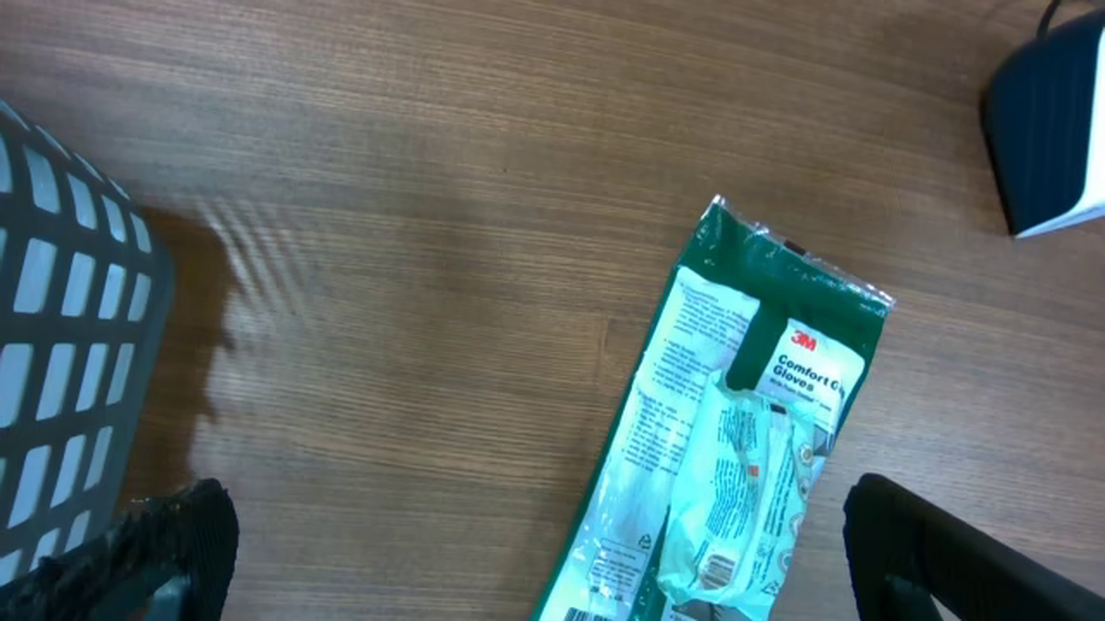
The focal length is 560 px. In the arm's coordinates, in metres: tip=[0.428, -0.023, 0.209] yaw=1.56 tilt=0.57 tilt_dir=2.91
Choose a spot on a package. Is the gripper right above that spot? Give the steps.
Package: pixel (769, 319)
Going straight down, the gripper lands at: (494, 411)
Error right in the image ~ 0.157 m
Error up in the image ~ 0.054 m
Image right, in the arm's axes = (cos(yaw), sin(yaw)) = (cos(1.56), sin(1.56)) = (0.011, 1.000)
Image up, in the arm's axes = (-sin(yaw), cos(yaw)) = (-1.000, 0.011)
Move = error right * image right + error up * image up = 0.157 * (0.011, 1.000) + 0.054 * (-1.000, 0.011) = (-0.052, 0.158) m
Target = tip + move = (0.428, -0.023) + (-0.052, 0.158) = (0.376, 0.135) m
Distance to move = sqrt((-0.052)**2 + 0.158**2) = 0.166 m
Lined up (within 0.02 m)? 0.166 >= 0.02, so no
